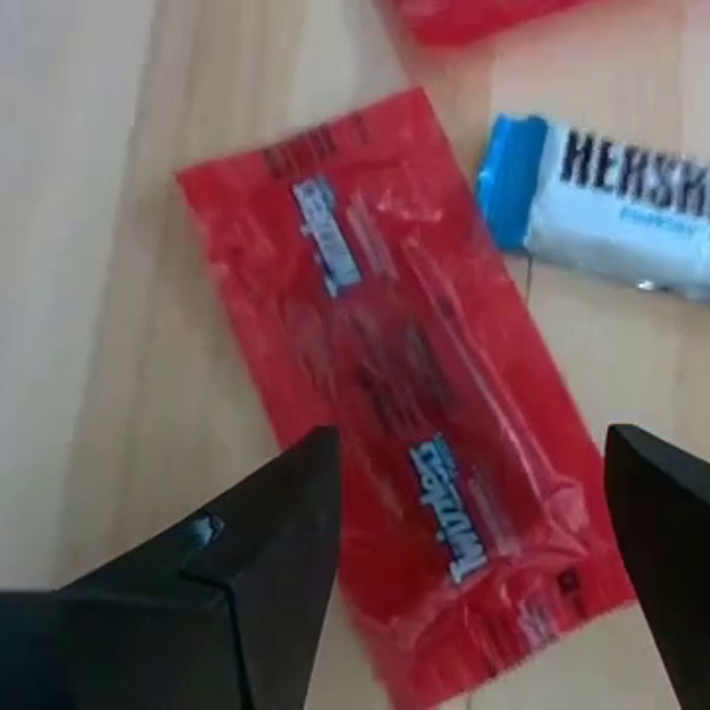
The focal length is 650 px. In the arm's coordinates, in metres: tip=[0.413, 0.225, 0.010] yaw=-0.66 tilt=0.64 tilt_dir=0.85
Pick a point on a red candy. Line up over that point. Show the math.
Red candy: pixel (397, 354)
Spot straight below the gripper: (486, 463)
Offset right in the image: about -0.017 m
Offset up in the image: about 0.020 m
Image right, in the arm's axes = (cos(yaw), sin(yaw)) = (cos(-0.66), sin(-0.66)) = (0.790, -0.613)
Image up, in the arm's axes = (-sin(yaw), cos(yaw)) = (0.613, 0.790)
Move = offset right * image right + offset up * image up = -0.017 * (0.790, -0.613) + 0.020 * (0.613, 0.790) = (-0.001, 0.026) m
New position = tip + move = (0.413, 0.225) + (-0.001, 0.026) = (0.412, 0.251) m
Distance to move = sqrt((-0.001)^2 + 0.026^2) = 0.026 m
Already lined up (within 0.02 m)? 0.026 >= 0.02, so no
